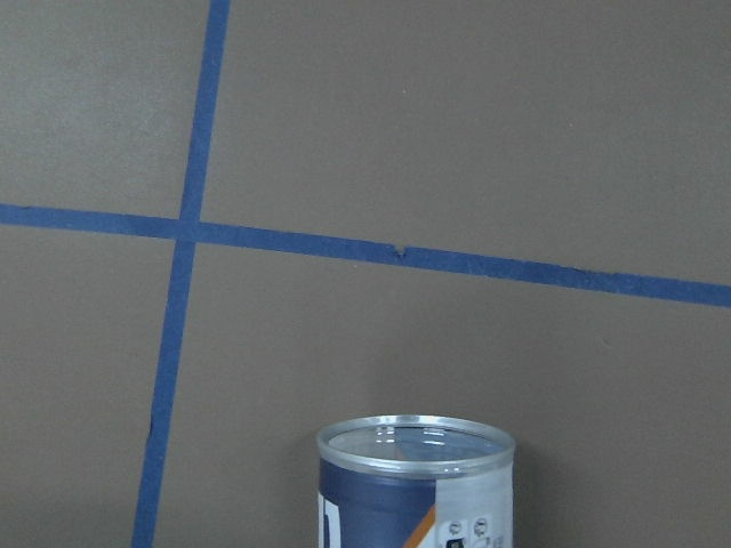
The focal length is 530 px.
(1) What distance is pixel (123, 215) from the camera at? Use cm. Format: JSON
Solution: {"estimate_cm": 26.1}
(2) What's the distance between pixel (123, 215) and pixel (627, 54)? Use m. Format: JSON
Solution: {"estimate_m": 0.261}
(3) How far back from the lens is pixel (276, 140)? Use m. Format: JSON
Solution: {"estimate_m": 0.262}
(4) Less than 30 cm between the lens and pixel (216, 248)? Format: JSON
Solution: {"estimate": true}
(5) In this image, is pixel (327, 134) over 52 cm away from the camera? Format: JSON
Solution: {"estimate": false}
